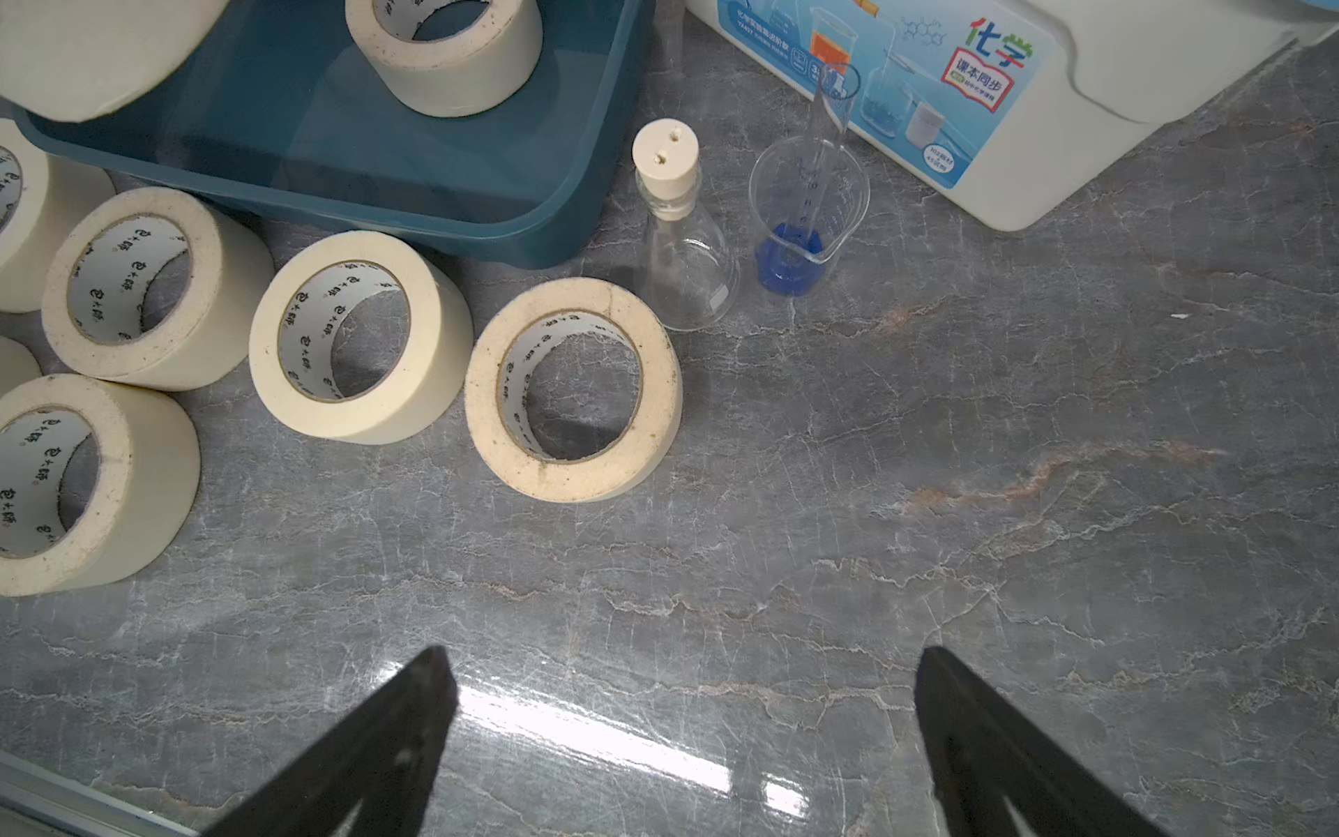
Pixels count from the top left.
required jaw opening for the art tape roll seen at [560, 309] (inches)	4.7
